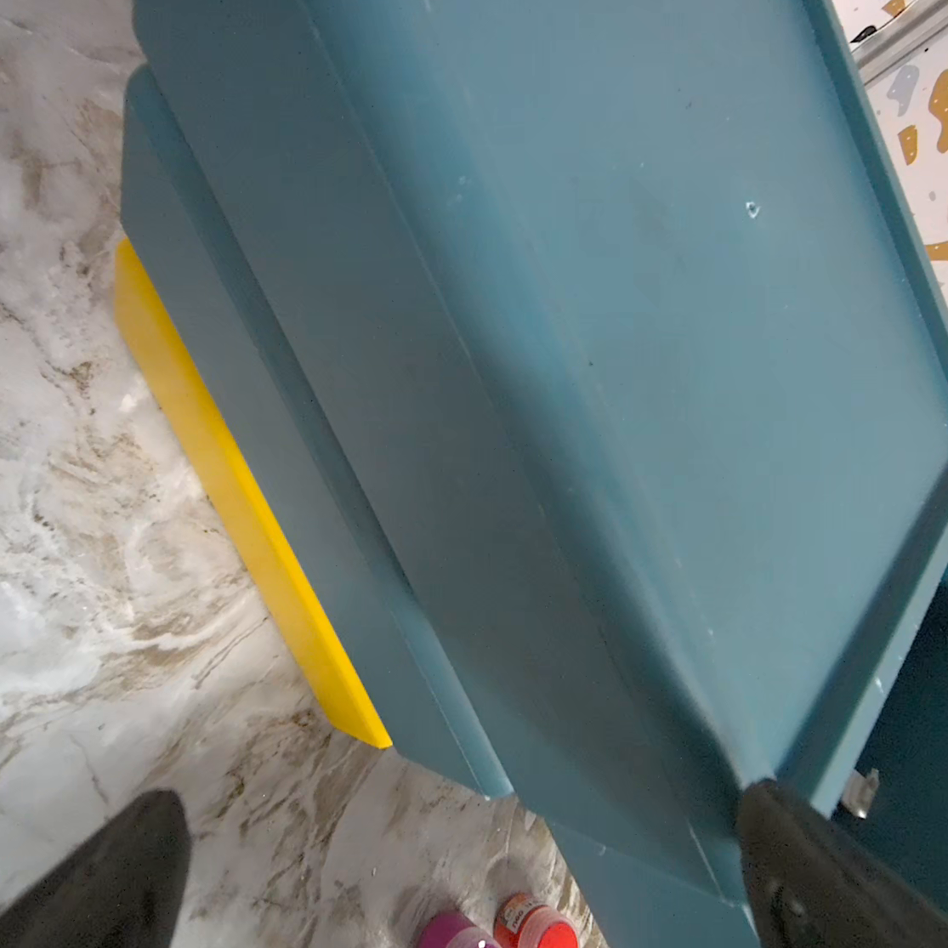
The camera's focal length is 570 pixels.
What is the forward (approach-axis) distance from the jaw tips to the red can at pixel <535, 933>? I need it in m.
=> 0.101
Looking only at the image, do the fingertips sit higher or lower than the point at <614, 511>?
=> lower
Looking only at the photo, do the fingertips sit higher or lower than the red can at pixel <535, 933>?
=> higher
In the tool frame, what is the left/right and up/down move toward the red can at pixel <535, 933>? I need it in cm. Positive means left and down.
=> -3.8, 23.2
